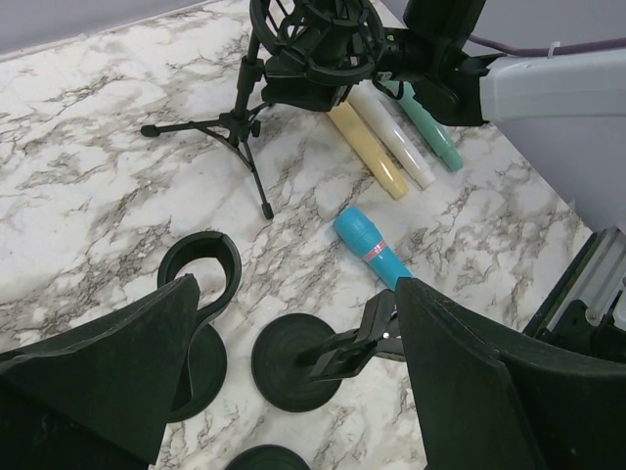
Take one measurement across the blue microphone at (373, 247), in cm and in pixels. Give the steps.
True size ≈ 3.7 cm
Endpoints: (363, 259), (383, 238)
Size in pixels = sqrt((383 - 363)^2 + (259 - 238)^2) = 29 px
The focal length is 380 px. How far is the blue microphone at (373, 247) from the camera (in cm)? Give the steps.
Distance = focal length * true size / size in pixels = 380 * 3.7 / 29 = 48.5 cm
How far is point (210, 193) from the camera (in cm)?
49.0
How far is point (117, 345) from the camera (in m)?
0.087
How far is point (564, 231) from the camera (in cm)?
67.6
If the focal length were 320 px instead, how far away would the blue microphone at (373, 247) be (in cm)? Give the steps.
Distance = focal length * true size / size in pixels = 320 * 3.7 / 29 = 40.8 cm
